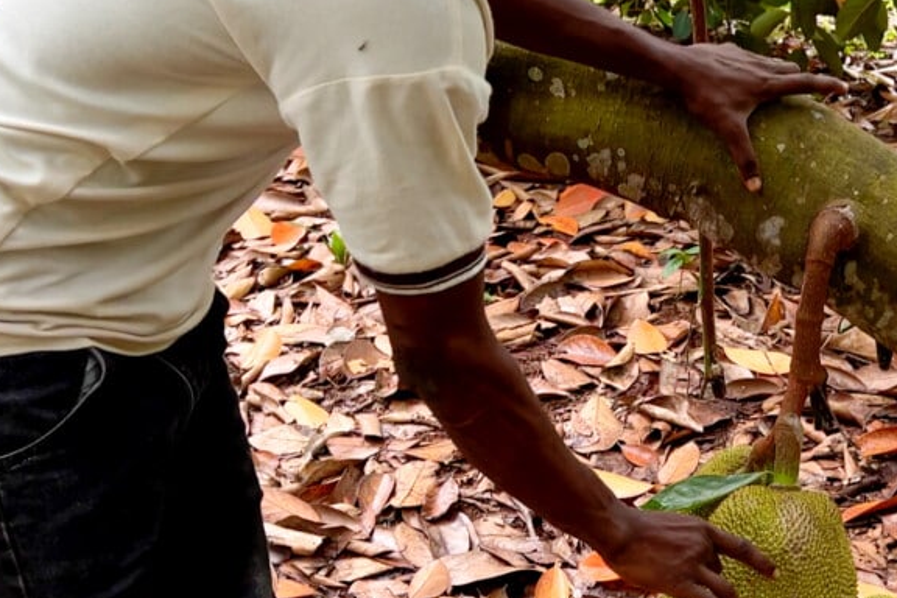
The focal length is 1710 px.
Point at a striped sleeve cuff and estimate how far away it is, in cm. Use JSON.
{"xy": [425, 276], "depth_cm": 161.6}
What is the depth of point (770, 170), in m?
1.858
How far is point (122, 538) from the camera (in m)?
1.881
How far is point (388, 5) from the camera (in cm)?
147.5
